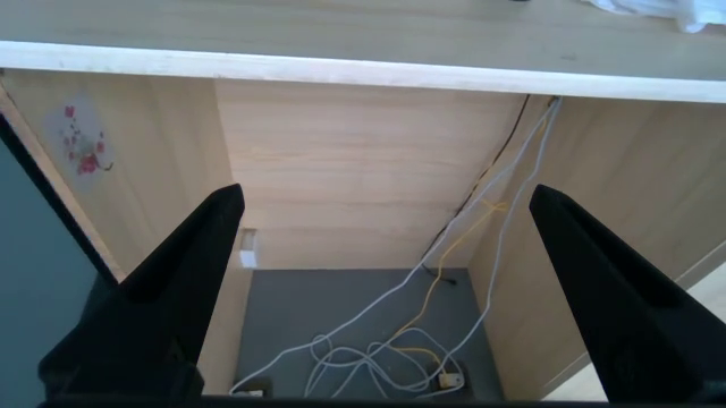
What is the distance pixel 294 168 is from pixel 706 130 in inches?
31.65

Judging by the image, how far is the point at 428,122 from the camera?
0.911m

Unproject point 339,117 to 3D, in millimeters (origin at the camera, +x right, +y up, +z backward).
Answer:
(-51, 220, -886)

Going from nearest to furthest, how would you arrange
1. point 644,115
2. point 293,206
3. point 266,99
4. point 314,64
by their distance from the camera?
point 314,64 < point 644,115 < point 266,99 < point 293,206

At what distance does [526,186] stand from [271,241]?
0.755 m

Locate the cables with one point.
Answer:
(374, 351)

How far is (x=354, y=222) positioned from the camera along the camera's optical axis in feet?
3.752

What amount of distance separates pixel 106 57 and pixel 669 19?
51.6 cm

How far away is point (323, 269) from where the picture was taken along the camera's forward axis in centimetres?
129.7

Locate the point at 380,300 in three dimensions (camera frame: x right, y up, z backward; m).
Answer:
(0.062, -0.293, -1.234)

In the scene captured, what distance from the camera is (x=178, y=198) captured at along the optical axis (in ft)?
2.078

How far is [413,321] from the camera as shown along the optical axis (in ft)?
3.924

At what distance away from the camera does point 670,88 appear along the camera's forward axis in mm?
262

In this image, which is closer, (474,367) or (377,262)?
(474,367)

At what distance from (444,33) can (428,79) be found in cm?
8.0

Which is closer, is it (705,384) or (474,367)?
(705,384)

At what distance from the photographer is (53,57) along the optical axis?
22.6cm

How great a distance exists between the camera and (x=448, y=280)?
129.8cm
